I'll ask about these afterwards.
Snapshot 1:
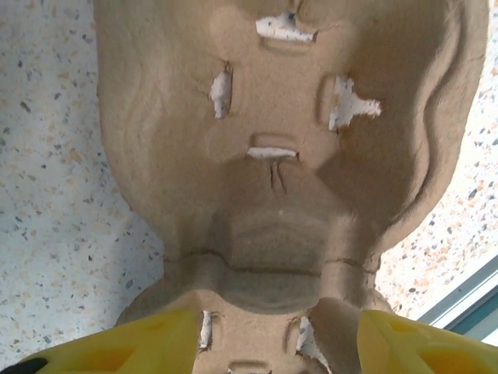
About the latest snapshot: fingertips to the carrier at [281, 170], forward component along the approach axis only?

5.2 cm

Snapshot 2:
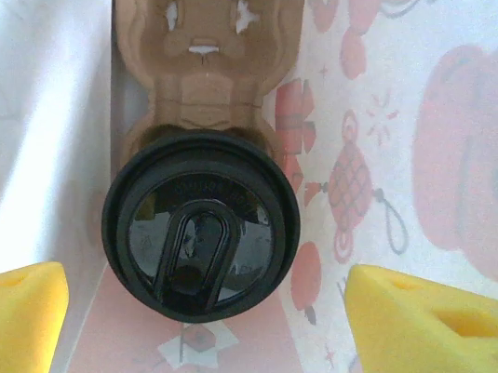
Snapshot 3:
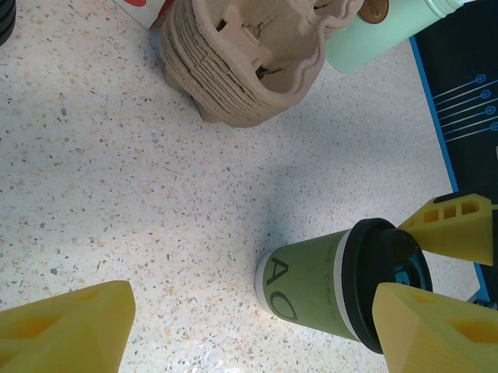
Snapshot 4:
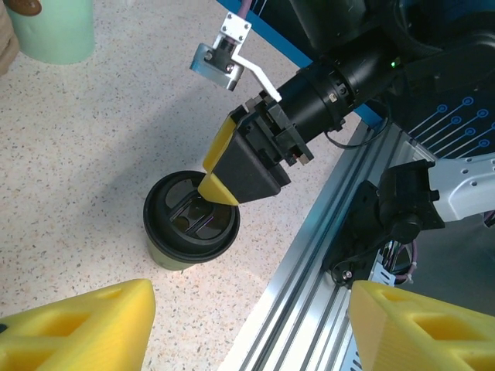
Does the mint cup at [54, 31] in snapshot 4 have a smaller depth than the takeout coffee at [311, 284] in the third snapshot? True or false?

false

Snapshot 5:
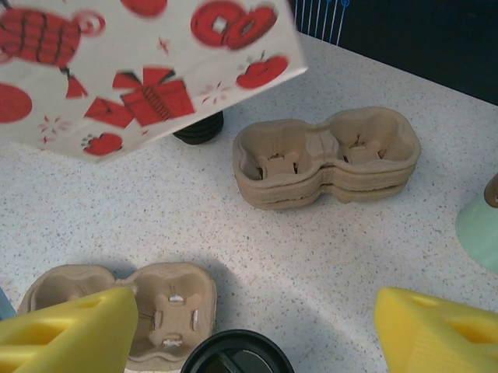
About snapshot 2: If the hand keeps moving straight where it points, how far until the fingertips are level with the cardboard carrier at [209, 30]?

18.0 cm

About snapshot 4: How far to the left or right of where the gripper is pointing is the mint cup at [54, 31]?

left by 25.2 cm

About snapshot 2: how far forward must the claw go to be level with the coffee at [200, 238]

4.8 cm

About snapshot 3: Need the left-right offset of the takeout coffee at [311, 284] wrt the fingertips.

right by 4.0 cm

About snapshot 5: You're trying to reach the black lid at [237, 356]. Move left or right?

left

